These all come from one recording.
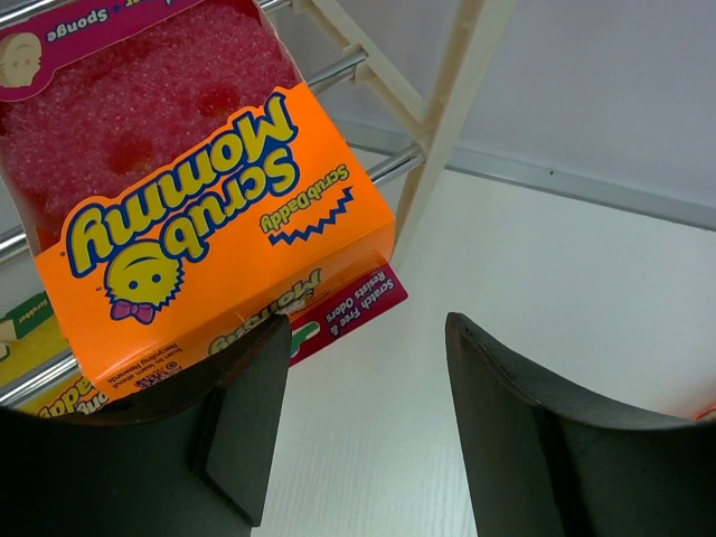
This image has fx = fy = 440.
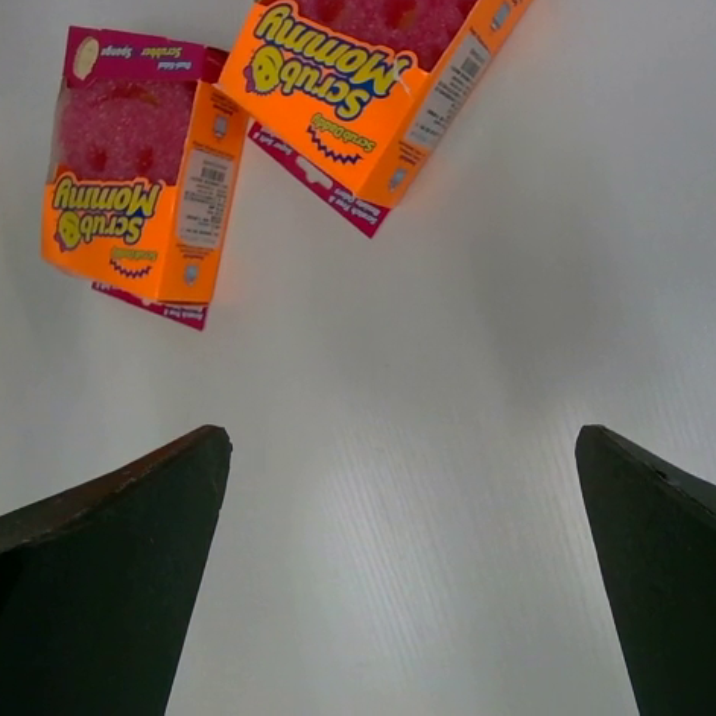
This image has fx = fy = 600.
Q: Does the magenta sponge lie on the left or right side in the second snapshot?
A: Left.
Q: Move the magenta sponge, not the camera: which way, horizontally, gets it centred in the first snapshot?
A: Right.
